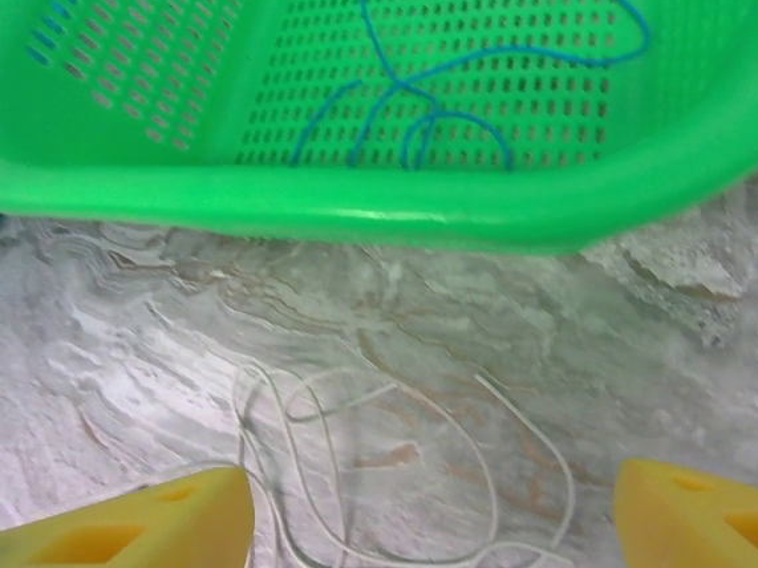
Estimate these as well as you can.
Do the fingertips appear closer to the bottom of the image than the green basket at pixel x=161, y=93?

yes

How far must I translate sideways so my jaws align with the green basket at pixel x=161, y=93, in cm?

left: 11.9 centimetres

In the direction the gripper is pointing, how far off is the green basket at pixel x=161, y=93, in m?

0.178 metres

